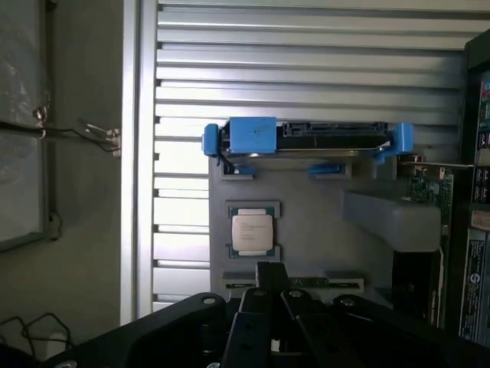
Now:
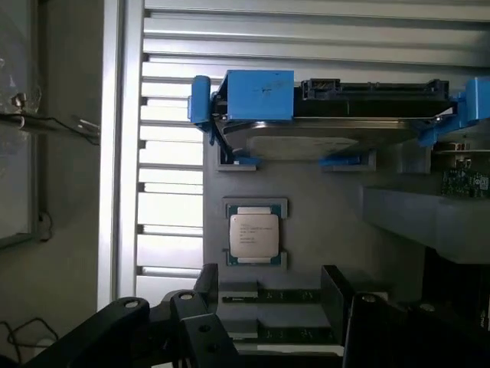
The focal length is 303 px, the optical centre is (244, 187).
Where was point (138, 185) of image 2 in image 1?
[154, 191]
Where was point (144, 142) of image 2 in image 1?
[158, 154]
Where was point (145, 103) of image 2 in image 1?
[159, 122]
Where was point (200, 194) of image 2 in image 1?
[207, 198]
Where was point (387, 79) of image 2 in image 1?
[363, 99]
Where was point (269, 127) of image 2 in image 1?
[259, 156]
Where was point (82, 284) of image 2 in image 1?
[91, 280]
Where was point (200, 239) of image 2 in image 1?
[207, 236]
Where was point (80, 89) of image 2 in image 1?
[86, 94]
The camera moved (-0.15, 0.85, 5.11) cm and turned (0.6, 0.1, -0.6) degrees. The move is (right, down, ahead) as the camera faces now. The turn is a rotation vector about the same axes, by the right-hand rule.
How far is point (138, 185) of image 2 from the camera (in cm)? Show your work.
Match in image 1: (154, 191)
Lens distortion: small
Without the rotation = (154, 191) rotated by (-0.6, -0.1, 0.6) degrees = (153, 193)
Disparity in x = 153 − 138 = 15 px
Pixels from centre = 153 − 244 = -91 px
Depth = (focal length × move right − pixels from centre × move ahead) ÷ disparity = (303 × (-0.15) − (-91) × 5.11) ÷ 15 = (-45.45 − (-465.01)) ÷ 15 = 419.56 ÷ 15 = 28.0 cm
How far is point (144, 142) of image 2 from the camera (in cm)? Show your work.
Match in image 1: (158, 154)
Lens distortion: small
Without the rotation = (158, 154) rotated by (-0.6, -0.1, 0.6) degrees = (158, 156)
Disparity in x = 158 − 144 = 14 px
Pixels from centre = 158 − 244 = -86 px
Depth = (focal length × move right − pixels from centre × move ahead) ÷ disparity = (303 × (-0.15) − (-86) × 5.11) ÷ 14 = (-45.45 − (-439.46)) ÷ 14 = 394.01 ÷ 14 = 28.1 cm
